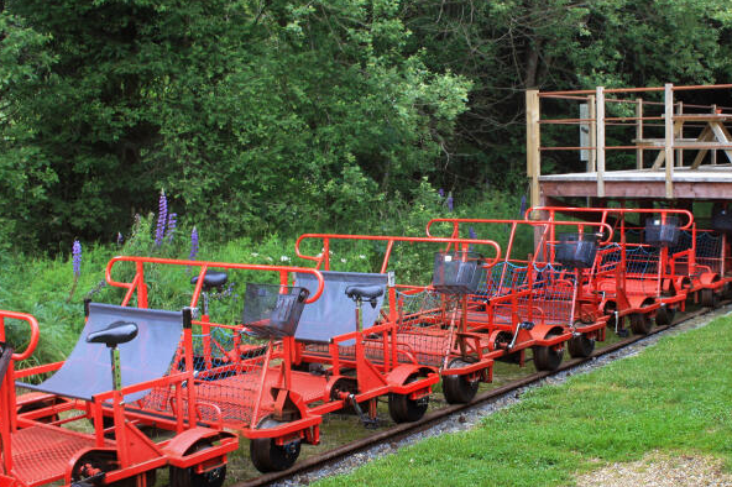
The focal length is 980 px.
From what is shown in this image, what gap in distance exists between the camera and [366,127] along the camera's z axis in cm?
1355

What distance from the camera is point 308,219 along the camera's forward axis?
13.5 meters

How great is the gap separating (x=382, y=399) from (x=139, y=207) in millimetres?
6351

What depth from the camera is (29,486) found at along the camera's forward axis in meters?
5.24

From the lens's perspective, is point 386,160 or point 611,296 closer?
point 611,296

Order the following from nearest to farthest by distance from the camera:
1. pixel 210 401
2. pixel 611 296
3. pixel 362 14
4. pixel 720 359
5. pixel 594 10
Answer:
pixel 210 401, pixel 720 359, pixel 611 296, pixel 362 14, pixel 594 10

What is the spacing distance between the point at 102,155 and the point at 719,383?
30.0ft

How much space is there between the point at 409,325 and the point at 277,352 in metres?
1.53

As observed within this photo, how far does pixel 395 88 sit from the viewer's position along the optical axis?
13.1 m

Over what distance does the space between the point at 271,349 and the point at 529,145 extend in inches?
341

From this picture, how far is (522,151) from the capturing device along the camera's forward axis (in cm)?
1901

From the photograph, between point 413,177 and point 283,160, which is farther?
point 413,177

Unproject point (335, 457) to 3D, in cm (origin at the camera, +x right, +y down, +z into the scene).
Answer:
(-21, 152, 695)

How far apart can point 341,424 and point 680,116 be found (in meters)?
8.11

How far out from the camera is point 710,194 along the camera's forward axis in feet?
44.0

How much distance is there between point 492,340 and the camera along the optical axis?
8755mm

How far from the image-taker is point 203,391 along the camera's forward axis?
710cm

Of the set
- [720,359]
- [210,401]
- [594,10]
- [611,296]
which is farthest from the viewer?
[594,10]

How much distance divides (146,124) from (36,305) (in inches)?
206

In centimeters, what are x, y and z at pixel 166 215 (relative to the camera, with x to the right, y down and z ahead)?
(-247, -34, 1243)

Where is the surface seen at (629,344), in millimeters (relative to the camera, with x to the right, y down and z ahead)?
(3004, 1149, 10893)

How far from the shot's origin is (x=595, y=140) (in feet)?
47.5
